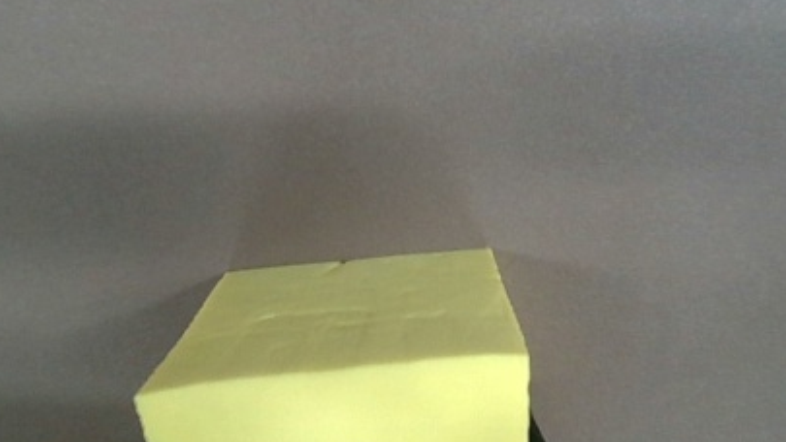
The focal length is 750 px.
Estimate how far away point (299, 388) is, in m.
0.11
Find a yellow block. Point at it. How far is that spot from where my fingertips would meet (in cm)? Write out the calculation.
Where the fingertips would meet: pixel (362, 431), depth ~ 16.4 cm
Yellow block: pixel (336, 408), depth ~ 11.5 cm
Forward = object depth - fingertip depth = 11.5 - 16.4 = -4.9 cm
Right of the fingertips ~ -0.1 cm
Down from the fingertips ~ -2.1 cm
Total distance = sqrt(forward**2 + right**2 + down**2) = sqrt((-4.9)**2 + (-0.1)**2 + (-2.1)**2) = 5.3 cm
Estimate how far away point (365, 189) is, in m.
0.17
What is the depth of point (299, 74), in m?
0.17
